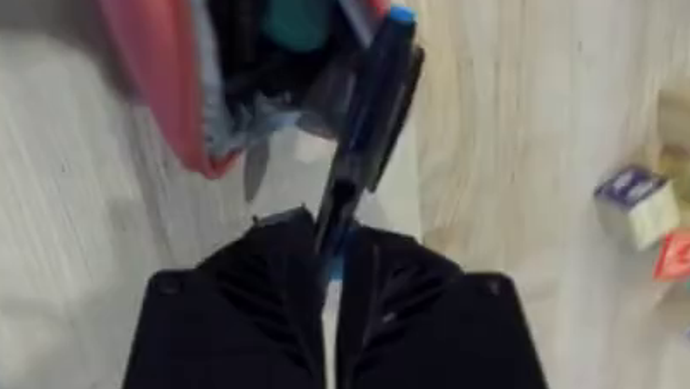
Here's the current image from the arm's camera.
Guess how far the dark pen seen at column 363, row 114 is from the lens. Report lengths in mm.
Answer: Looks like 184 millimeters.
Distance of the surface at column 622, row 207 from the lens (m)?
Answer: About 0.355 meters.
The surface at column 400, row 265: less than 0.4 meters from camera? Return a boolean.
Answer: True
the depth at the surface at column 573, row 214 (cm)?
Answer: About 37.4 centimeters from the camera.
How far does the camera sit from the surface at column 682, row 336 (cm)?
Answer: The surface at column 682, row 336 sits about 41.1 centimeters away.
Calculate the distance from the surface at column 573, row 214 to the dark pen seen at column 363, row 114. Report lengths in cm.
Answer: I get 23.3 centimeters.
